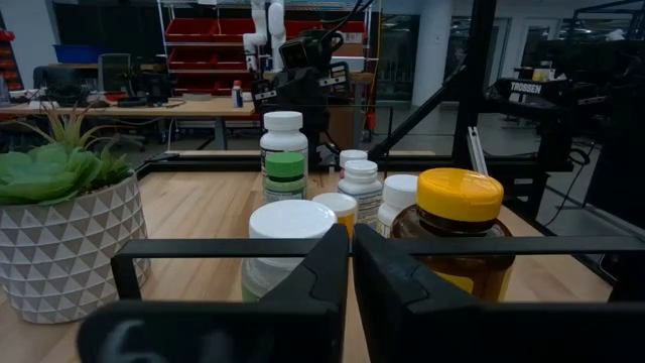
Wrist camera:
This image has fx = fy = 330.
Is it a move to the right to line the TCP up with the white cap at [283, 120]? Answer in JSON. Answer: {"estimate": false}
Operator question: is the green bottle to the gripper's left in this view? Answer in JSON. Answer: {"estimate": true}
Could you tell me how far to the left or right the potted green plant is from the fingers? (in inches) Answer in JSON. Count right as positive. Answer: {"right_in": -9.3}
What's the camera's distance to the white cap at [283, 120]? (in inches) Answer in JSON. Answer: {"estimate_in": 16.6}
Along the approach axis only, how far from the fingertips to the green bottle? (in inches) Answer in JSON. Answer: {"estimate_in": 9.4}
Advance the TCP 10 inches along its approach direction: would it remain short of the potted green plant? Answer in JSON. Answer: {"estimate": false}
